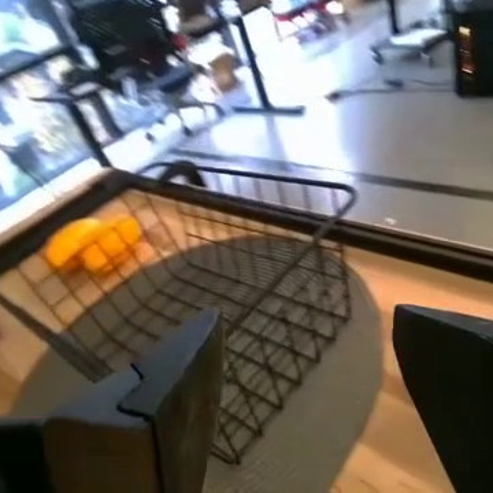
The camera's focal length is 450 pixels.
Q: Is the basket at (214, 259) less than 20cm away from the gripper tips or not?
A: No
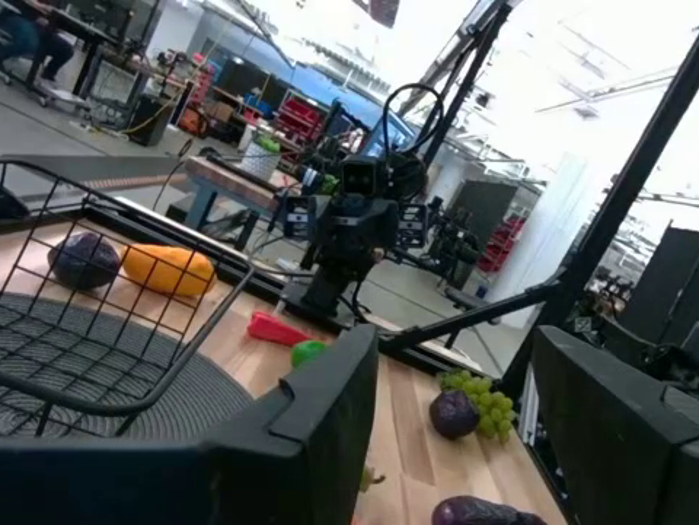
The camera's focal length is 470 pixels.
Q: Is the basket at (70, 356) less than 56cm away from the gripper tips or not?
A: Yes
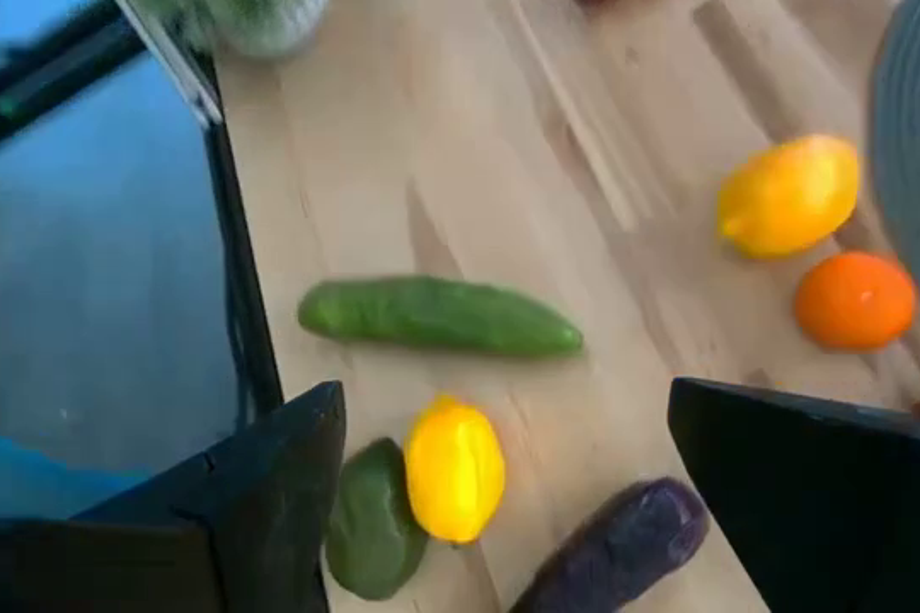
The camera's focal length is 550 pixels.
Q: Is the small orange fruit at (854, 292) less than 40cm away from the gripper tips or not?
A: Yes
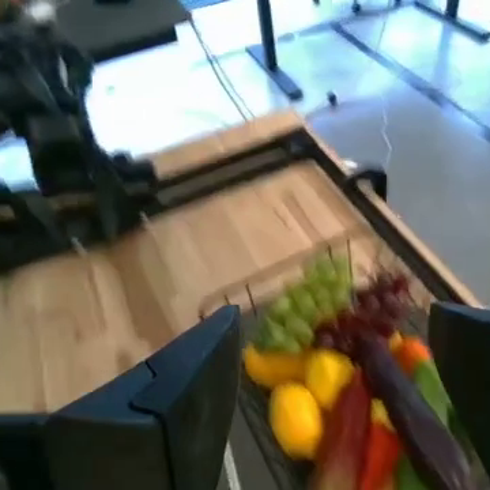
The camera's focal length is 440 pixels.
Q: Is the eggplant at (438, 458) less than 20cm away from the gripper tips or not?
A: No
